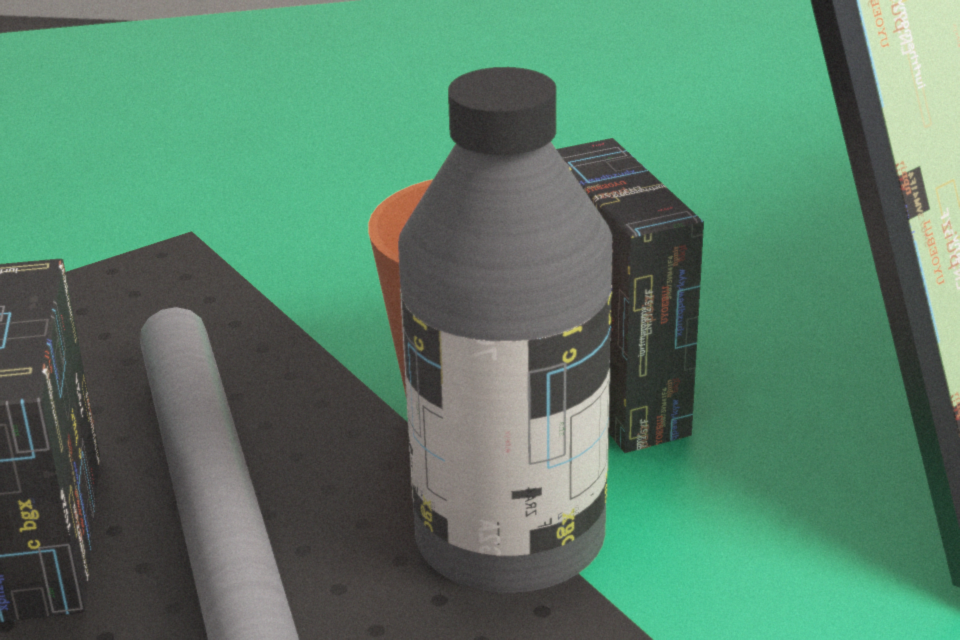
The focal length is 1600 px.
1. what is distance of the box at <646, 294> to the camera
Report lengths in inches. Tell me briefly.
Maybe 20.7 inches.
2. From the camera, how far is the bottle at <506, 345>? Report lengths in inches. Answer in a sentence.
Its depth is about 17.7 inches.
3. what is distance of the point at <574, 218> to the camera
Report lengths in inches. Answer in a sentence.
It's about 17.6 inches away.
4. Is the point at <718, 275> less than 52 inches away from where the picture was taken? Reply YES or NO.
YES.
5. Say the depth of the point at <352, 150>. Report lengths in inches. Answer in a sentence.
It's 30.3 inches away.
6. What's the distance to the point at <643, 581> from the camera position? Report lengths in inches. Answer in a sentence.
Its depth is about 19.8 inches.
